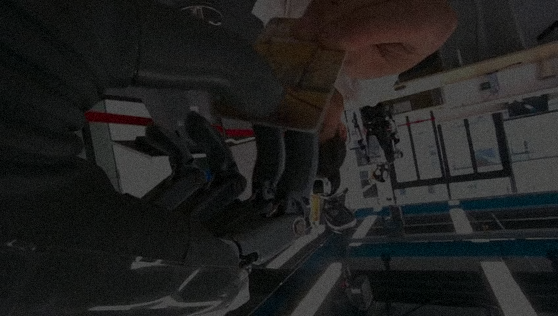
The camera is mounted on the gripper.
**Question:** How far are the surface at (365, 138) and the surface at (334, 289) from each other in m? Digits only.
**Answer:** 2.36

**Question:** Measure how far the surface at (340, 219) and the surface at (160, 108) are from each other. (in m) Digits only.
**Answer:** 1.42

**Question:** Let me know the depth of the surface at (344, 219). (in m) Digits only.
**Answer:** 2.07

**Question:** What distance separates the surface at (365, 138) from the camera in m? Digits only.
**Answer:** 4.51

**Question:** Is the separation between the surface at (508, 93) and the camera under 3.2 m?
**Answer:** yes

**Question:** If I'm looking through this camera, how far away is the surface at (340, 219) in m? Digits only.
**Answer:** 2.08

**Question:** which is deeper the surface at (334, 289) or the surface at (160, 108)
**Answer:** surface at (334, 289)

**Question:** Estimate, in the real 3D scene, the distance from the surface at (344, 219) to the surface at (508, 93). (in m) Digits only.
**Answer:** 1.76

